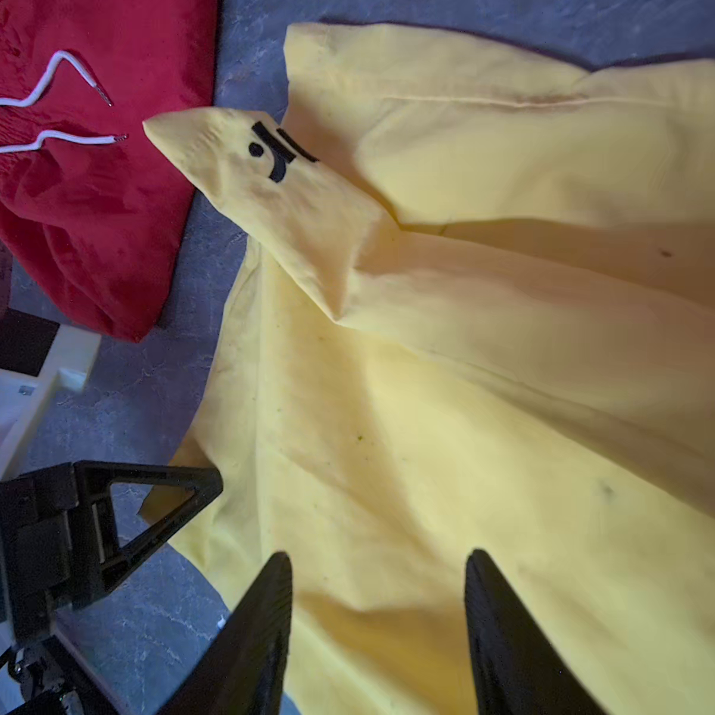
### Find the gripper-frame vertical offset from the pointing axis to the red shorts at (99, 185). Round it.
0.05 m up

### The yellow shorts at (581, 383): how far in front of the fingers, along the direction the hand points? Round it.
0.05 m

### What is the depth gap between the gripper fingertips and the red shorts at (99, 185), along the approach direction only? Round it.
0.25 m

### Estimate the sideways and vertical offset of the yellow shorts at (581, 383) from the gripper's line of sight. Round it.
0.07 m to the right, 0.02 m up

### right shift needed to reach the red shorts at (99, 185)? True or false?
false

